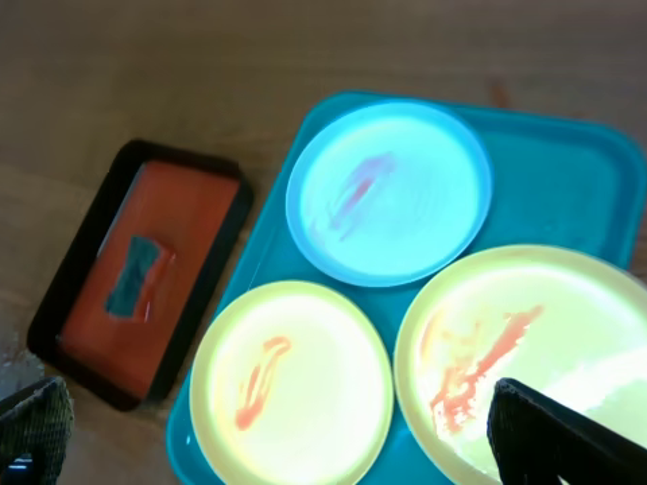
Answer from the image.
viewer distance to the plates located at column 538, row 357 (millimeters): 321
the plates offset left or right of the jaws (millimeters; positive means left): -192
